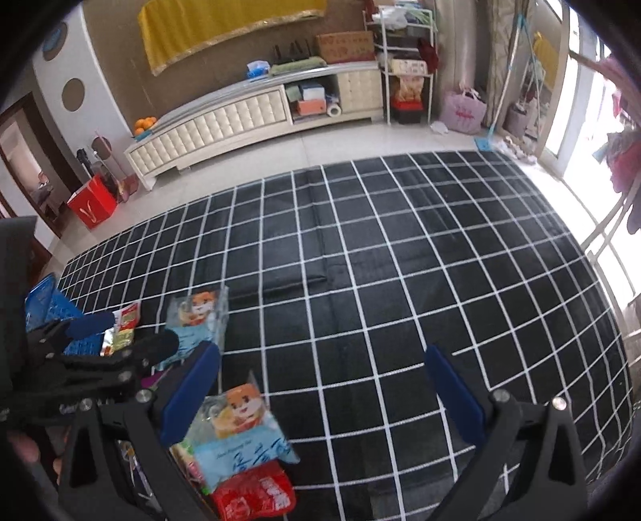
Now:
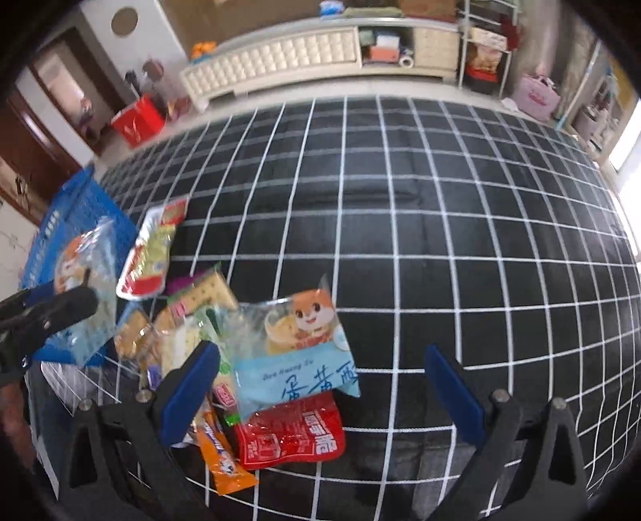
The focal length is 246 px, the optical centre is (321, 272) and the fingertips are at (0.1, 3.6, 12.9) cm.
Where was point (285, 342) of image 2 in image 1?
[227, 428]
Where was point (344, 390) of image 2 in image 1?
[283, 459]
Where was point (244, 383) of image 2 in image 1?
[205, 462]
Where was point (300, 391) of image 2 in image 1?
[246, 464]
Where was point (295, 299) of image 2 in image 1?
[229, 395]
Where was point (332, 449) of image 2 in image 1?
[287, 505]
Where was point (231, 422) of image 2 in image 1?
[206, 492]
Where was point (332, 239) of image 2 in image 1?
[257, 333]
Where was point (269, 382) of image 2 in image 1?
[221, 459]
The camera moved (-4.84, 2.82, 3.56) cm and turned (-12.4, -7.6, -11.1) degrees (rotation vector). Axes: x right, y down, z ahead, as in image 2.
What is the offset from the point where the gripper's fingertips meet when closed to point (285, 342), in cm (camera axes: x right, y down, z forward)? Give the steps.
Match in image 1: (227, 428)
Lens distortion: too large to triangulate
Estimated depth ≈ 15.4 cm
Right of the camera ≈ -2.4 cm
Down from the camera ≈ 4.5 cm
From the fingertips = (right, down, depth) − fingertips = (-2.4, 4.5, 15.4) − (0.1, 3.6, 12.9) = (-2.5, 0.9, 2.5) cm
Between the fingers? no
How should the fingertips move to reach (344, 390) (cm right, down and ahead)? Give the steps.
Match in image 1: (283, 459)
Lens distortion: too large to triangulate
Estimated depth ≈ 14.9 cm
Right of the camera ≈ 1.5 cm
Down from the camera ≈ 7.8 cm
From the fingertips = (right, down, depth) − fingertips = (1.5, 7.8, 14.9) − (0.1, 3.6, 12.9) = (1.4, 4.2, 2.0) cm
Between the fingers? no
